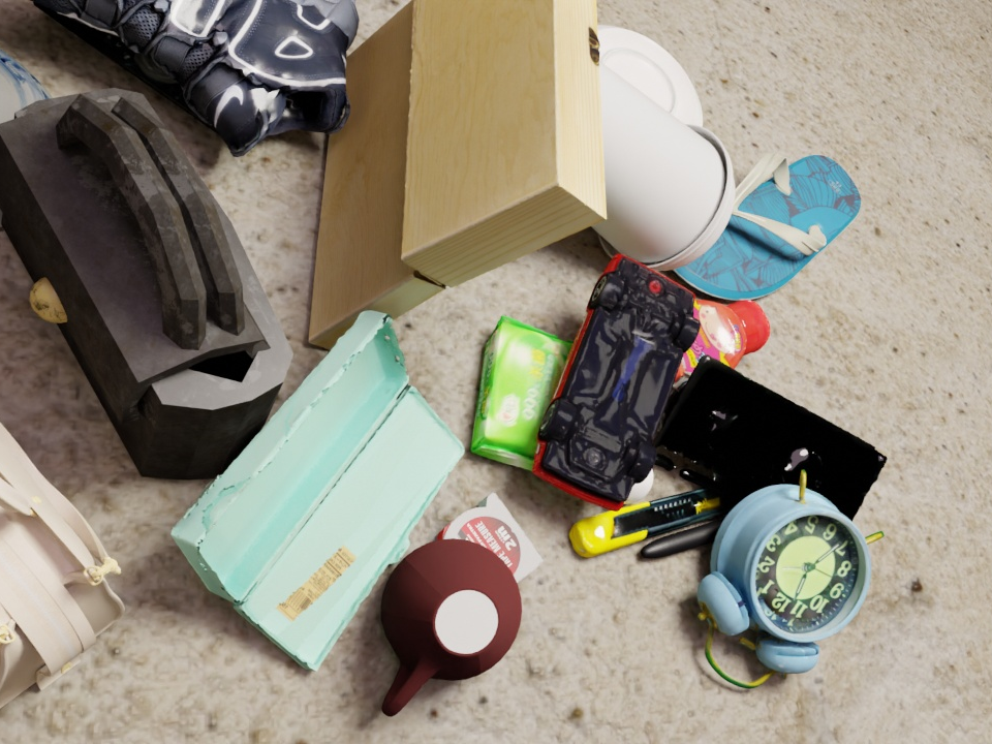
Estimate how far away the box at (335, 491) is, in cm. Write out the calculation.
Opposite edges: (401, 352), (204, 584)
Actual size parallel to the image plane: about 18.8 cm
Size in the image = sqrt((401 - 204)^2 + (584 - 352)^2) = 304 px
Focal length: about 950 px
Distance from the camera = focal length * actual size / size in the image = 950 * 18.8 / 304 = 58.8 cm
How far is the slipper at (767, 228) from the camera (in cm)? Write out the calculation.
Opposite edges: (835, 161), (704, 294)
Actual size parallel to the image plane: about 18.0 cm
Size in the image = sqrt((835 - 704)^2 + (294 - 161)^2) = 187 px
Distance from the camera = focal length * actual size / size in the image = 950 * 18.0 / 187 = 91.4 cm
